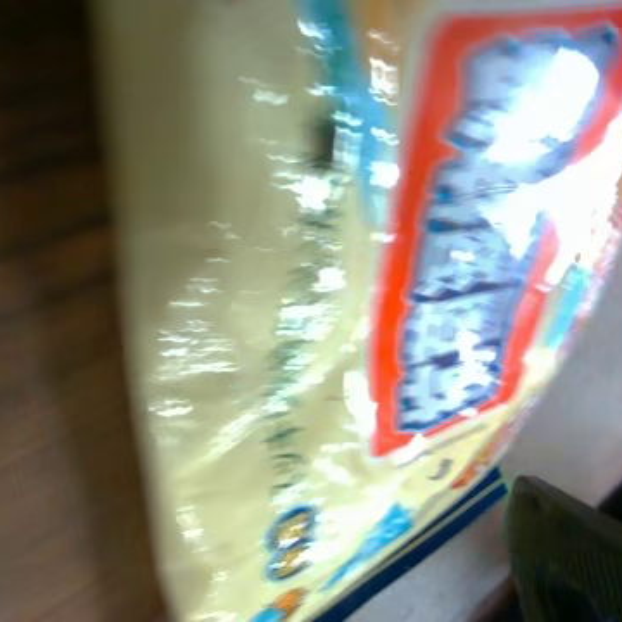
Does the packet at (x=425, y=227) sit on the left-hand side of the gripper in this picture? no
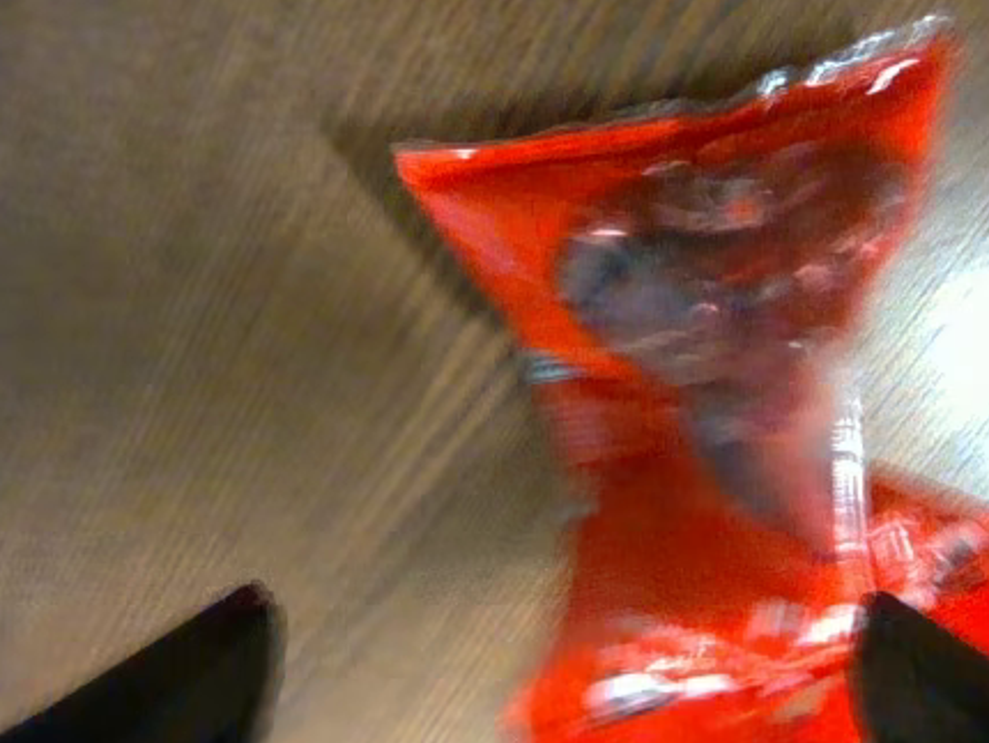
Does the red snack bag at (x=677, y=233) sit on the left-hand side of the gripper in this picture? no
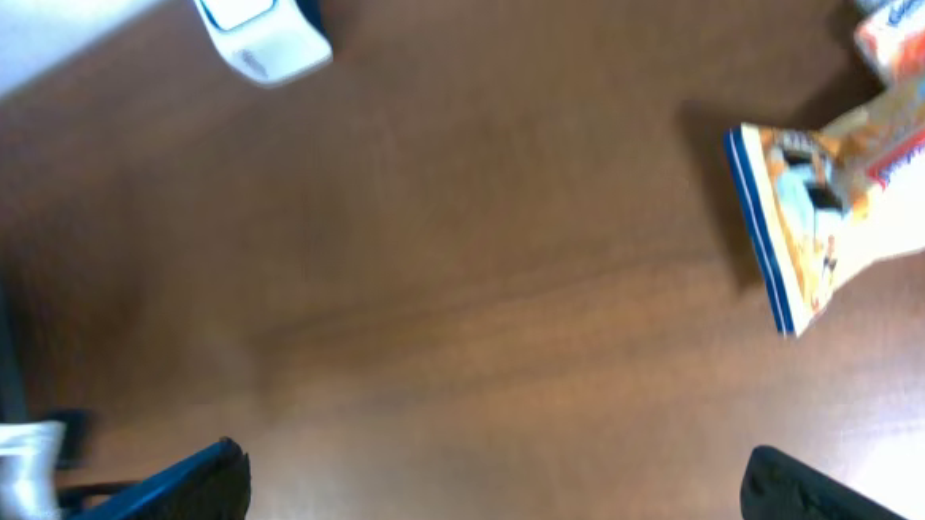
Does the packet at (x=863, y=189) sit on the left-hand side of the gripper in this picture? no
